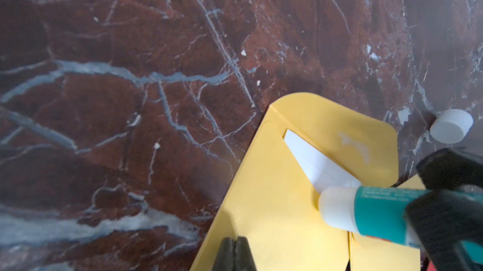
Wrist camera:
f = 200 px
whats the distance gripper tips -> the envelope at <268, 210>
around 25 mm
